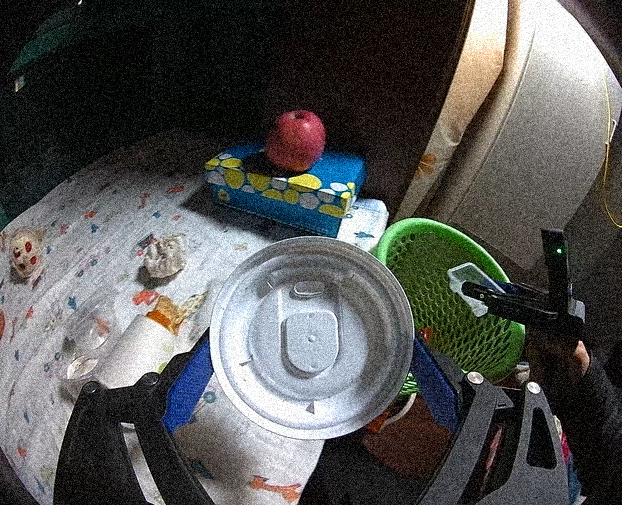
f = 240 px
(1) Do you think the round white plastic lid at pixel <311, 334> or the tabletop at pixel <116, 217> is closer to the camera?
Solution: The round white plastic lid.
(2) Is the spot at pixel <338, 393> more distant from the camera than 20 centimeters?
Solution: No.
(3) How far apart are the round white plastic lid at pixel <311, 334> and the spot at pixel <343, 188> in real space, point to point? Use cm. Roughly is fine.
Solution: 24 centimeters.
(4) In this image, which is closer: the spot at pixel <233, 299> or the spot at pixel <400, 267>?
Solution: The spot at pixel <233, 299>.
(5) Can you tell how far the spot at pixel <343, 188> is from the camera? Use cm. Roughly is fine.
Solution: 30 centimeters.
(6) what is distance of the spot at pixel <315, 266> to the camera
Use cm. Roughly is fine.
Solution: 12 centimeters.
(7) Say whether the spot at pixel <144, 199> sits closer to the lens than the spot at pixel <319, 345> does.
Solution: No.
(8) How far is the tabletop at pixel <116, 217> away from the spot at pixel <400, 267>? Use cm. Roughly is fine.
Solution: 54 centimeters.
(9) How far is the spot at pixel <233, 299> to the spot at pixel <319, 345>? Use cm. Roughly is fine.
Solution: 4 centimeters.
